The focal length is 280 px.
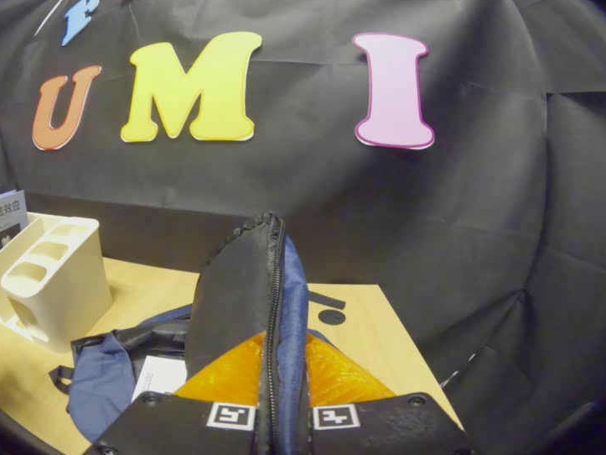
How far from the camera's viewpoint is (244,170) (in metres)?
0.565

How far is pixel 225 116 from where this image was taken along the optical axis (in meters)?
0.538

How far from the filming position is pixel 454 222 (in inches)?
21.74

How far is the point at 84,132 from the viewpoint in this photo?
548 mm

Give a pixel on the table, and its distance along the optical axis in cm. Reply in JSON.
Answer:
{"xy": [143, 293], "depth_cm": 52.3}

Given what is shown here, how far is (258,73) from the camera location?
1.660 feet

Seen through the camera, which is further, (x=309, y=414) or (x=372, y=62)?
(x=372, y=62)

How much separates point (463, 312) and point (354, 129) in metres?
0.585

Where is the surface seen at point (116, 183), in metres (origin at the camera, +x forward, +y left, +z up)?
(0.585, 0.477, 0.134)

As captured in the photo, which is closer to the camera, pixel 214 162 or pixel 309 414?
pixel 309 414

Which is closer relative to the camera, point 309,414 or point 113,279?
point 309,414

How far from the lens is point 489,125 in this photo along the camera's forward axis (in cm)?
46.5

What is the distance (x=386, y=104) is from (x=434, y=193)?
0.229 metres

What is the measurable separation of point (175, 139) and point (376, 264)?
0.572 m

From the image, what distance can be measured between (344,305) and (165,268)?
463mm

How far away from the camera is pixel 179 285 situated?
1.912ft

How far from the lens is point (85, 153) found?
1.847ft

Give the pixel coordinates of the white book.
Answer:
(160, 378)

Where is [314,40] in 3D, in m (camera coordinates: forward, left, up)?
(0.475, -0.037, 0.463)

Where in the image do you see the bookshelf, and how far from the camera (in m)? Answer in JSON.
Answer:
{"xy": [52, 285], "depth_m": 0.257}
